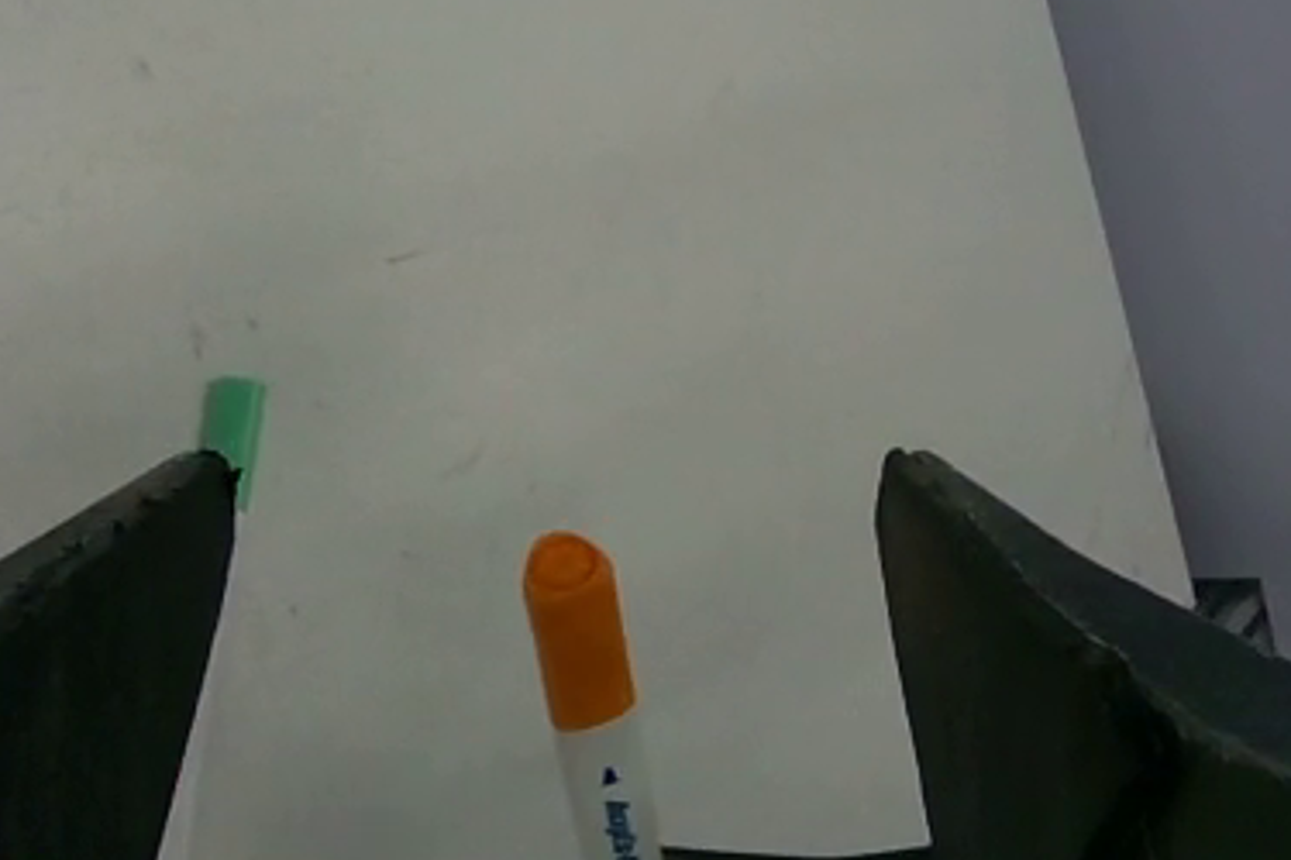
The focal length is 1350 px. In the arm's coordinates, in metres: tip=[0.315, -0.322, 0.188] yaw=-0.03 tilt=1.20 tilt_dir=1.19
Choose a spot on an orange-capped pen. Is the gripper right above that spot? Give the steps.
Orange-capped pen: at (573, 607)
Spot straight below the gripper: (3, 516)
Offset right in the picture ≈ 0.023 m
Offset up in the picture ≈ -0.014 m
Picture right, in the arm's axes = (cos(yaw), sin(yaw)) = (cos(-0.03), sin(-0.03)) = (1.000, -0.030)
Picture up, in the arm's axes = (-sin(yaw), cos(yaw)) = (0.030, 1.000)
Move = offset right × picture right + offset up × picture up = 0.023 × (1.000, -0.030) + (-0.014) × (0.030, 1.000) = (0.023, -0.015) m
Goal = tip + move = (0.315, -0.322) + (0.023, -0.015) = (0.338, -0.337) m
Length of the move = √(0.023² + (-0.015)²) = 0.027 m
Lined up (within 0.02 m)? 0.027 ≥ 0.02, so no
